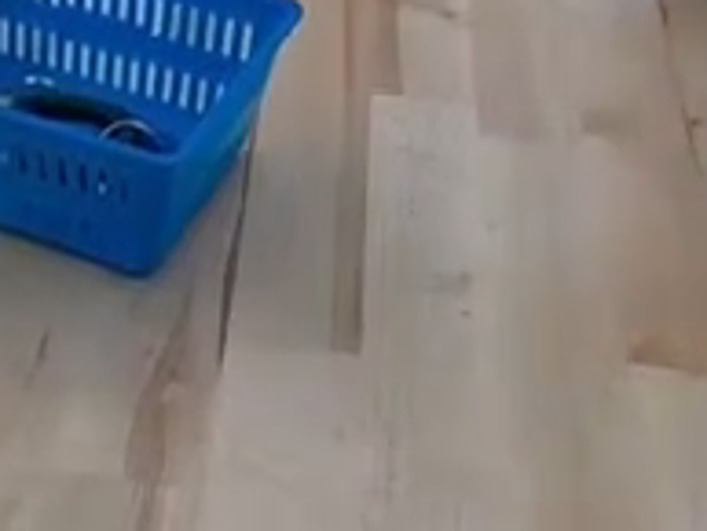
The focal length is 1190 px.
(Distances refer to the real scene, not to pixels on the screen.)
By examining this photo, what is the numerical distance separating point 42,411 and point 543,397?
0.505ft

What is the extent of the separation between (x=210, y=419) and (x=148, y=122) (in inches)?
5.71

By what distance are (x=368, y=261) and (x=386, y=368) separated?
0.167 feet

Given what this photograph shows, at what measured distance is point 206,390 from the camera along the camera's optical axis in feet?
1.158

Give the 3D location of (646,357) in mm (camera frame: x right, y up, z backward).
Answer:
(94, -31, -395)

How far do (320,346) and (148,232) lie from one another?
0.212 feet

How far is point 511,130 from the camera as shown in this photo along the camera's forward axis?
48.5cm

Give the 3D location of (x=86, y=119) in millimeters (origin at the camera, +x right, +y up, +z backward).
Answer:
(-99, 53, -441)

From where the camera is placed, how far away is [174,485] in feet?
1.062

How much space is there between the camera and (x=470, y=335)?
390 mm

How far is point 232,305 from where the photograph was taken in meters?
0.383

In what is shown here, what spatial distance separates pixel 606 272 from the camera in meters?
0.426

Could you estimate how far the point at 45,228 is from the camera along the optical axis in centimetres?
38.2

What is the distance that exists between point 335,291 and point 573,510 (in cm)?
10.8

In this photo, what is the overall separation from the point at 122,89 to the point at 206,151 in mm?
90

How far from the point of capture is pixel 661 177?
47.6cm

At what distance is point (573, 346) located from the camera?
1.294 ft

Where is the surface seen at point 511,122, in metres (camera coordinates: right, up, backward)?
(0.061, 0.055, -0.490)
